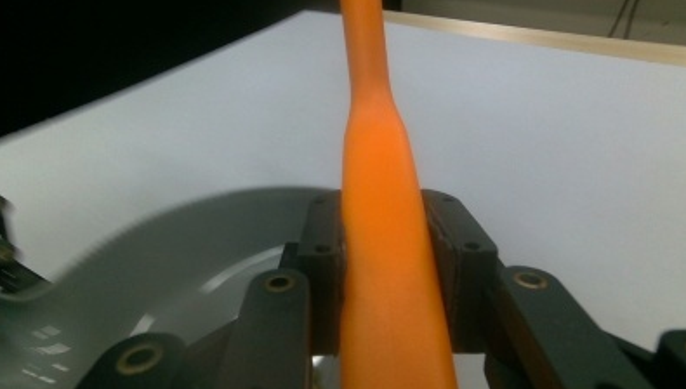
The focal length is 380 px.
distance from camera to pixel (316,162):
24.7 cm.
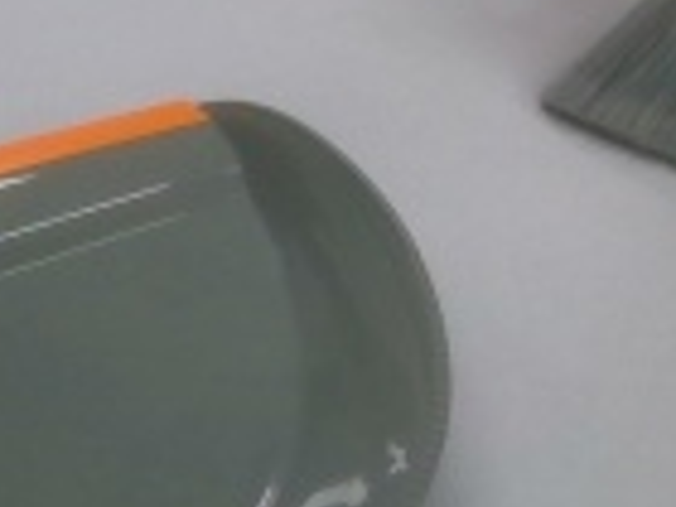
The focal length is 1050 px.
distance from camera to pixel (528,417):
22.6 cm.
